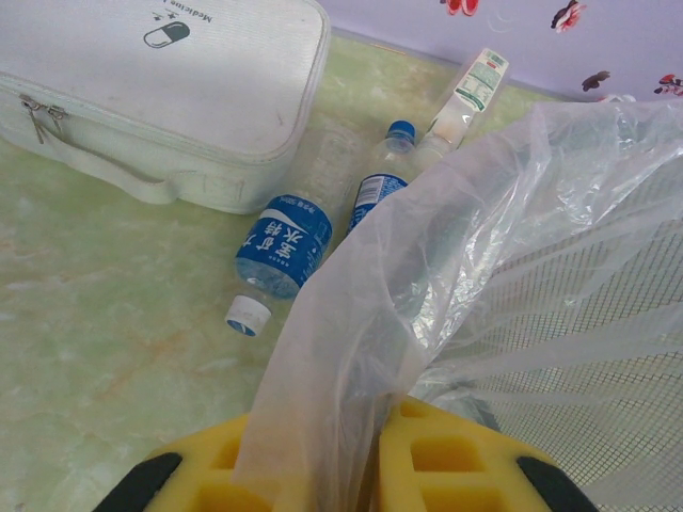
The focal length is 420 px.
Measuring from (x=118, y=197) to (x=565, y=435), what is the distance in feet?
1.210

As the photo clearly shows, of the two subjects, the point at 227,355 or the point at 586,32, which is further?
the point at 586,32

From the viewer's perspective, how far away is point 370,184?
15.77 inches

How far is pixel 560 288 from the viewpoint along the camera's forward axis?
17.7 centimetres

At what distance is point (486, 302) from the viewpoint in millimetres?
173

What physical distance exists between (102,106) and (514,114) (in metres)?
0.529

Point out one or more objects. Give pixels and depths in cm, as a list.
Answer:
- bag (353,353): 7.4 cm
- blue-labelled bottle (286,243): 33.0 cm

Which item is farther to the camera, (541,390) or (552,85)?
(552,85)

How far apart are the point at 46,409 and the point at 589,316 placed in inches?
13.34

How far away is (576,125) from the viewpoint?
12.9 centimetres

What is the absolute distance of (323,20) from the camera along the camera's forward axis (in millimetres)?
412

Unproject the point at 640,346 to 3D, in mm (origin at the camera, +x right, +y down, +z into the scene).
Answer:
(131, 40, 181)

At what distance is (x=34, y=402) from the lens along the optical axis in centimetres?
28.6

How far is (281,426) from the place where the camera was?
0.220 ft

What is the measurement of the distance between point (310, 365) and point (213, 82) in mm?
323

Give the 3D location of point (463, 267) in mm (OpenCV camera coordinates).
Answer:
(28, 3, 95)

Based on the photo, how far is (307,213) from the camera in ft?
1.136

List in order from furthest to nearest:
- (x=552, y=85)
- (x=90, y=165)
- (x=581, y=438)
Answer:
1. (x=552, y=85)
2. (x=90, y=165)
3. (x=581, y=438)
